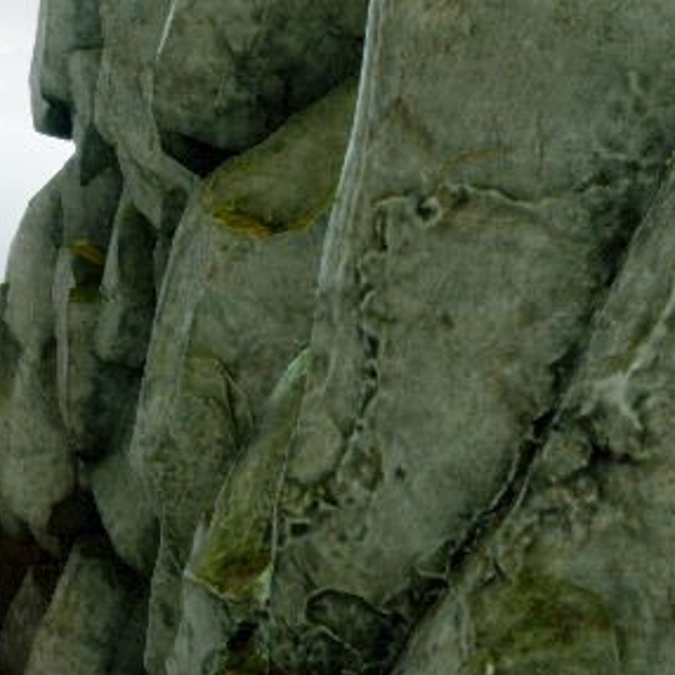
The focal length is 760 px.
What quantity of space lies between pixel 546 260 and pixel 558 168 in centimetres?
34

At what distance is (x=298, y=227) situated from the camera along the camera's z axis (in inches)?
258

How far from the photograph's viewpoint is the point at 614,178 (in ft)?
9.47

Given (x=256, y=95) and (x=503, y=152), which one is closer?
(x=503, y=152)

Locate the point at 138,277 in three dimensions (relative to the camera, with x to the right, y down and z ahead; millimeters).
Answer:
(-3057, -837, 12054)

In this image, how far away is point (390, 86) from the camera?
10.7ft

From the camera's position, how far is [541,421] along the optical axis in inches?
115

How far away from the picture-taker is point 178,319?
22.4ft

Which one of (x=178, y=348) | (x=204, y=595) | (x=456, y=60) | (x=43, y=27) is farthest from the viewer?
(x=43, y=27)

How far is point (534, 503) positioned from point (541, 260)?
941mm

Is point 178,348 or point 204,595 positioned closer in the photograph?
point 204,595

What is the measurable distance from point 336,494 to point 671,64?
2.13 metres

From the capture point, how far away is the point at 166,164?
9.53m

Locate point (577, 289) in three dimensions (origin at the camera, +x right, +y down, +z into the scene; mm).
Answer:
(917, -167, 2911)

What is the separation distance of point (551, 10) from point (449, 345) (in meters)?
1.27

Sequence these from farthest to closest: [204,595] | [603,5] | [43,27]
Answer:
[43,27] > [204,595] > [603,5]

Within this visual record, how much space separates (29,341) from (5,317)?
0.83 m

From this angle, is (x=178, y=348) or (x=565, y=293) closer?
(x=565, y=293)

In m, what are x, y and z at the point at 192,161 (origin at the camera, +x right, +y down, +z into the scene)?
(-1.32, -1.56, 7.36)

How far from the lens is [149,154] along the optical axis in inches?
382

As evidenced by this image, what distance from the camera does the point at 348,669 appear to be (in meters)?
3.32

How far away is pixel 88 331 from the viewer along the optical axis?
12437 millimetres

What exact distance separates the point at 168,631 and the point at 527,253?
542 centimetres
